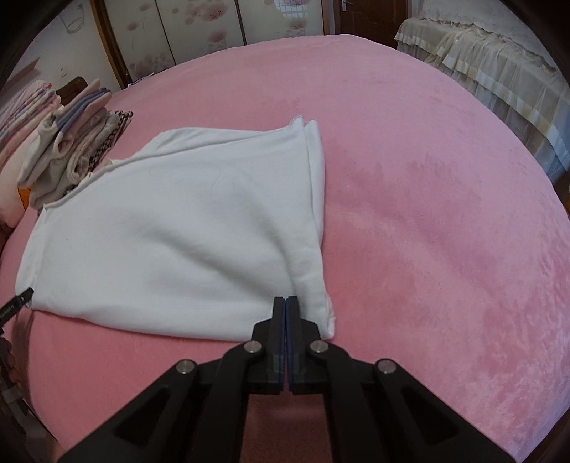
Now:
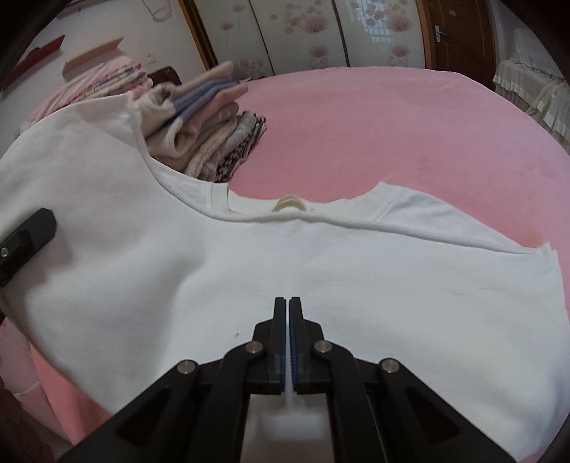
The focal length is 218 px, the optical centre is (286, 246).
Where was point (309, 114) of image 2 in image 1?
[164, 99]
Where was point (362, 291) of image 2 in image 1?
[121, 194]
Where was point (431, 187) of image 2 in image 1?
[204, 123]
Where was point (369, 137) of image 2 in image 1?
[188, 104]
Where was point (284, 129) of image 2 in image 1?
[141, 117]
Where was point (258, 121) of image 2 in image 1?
[125, 116]
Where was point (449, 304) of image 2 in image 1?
[164, 185]
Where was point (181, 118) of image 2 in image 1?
[61, 132]
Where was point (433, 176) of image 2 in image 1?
[212, 114]
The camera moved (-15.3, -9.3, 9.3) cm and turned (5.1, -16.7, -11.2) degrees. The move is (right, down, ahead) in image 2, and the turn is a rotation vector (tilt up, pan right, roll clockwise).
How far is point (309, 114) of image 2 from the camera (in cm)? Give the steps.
Same point in image 1: (164, 99)
Lens distortion: too large to triangulate
Depth by eye ≈ 39.3 cm
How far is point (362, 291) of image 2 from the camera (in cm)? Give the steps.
Same point in image 1: (121, 194)
Lens distortion: too large to triangulate
Depth by eye ≈ 13.3 cm
